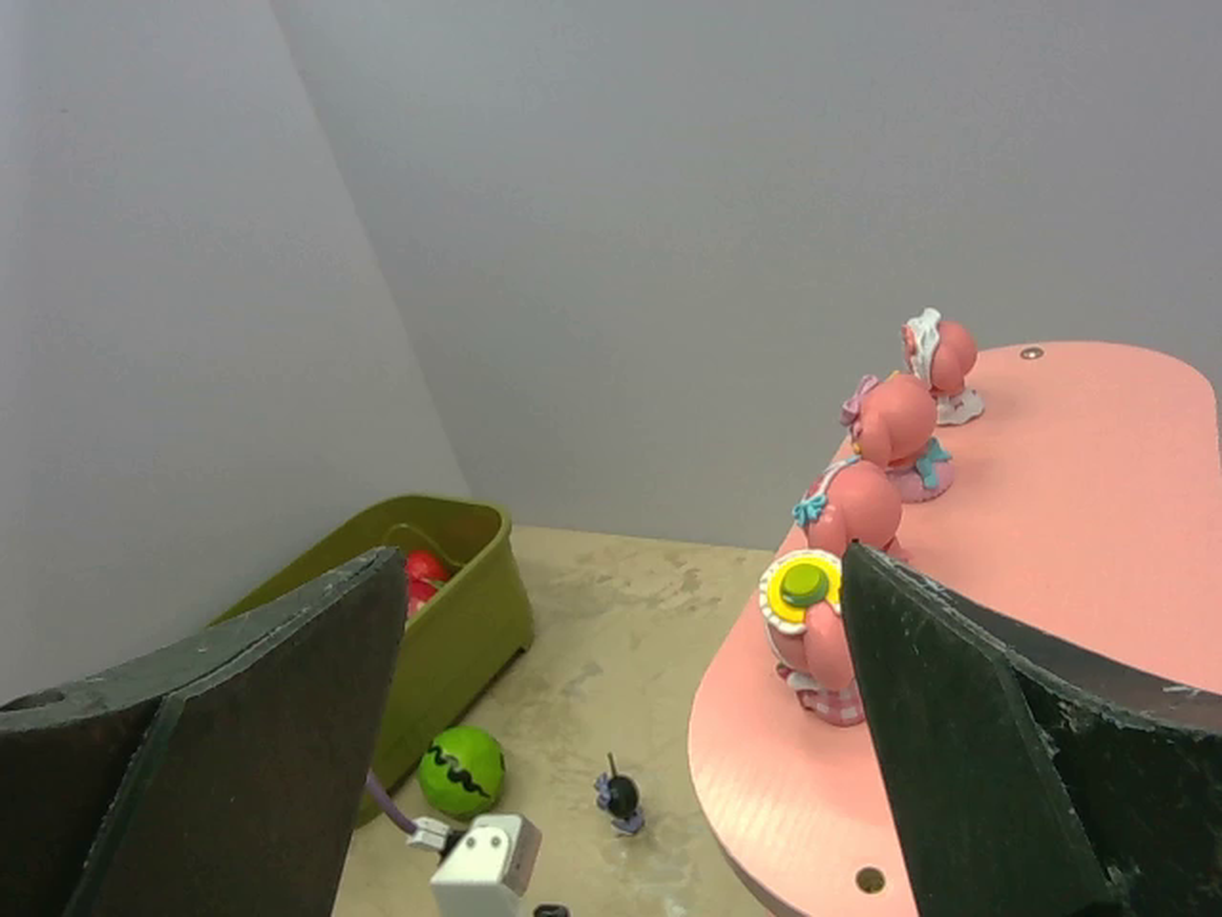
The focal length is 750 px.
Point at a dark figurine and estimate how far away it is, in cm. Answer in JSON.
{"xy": [617, 791], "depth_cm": 65.0}
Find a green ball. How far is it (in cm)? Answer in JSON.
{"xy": [461, 774], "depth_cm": 69.0}
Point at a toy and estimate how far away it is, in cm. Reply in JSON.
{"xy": [940, 348], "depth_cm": 39.6}
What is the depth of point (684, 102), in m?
0.719
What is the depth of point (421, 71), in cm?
85.2
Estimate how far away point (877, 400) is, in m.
0.355
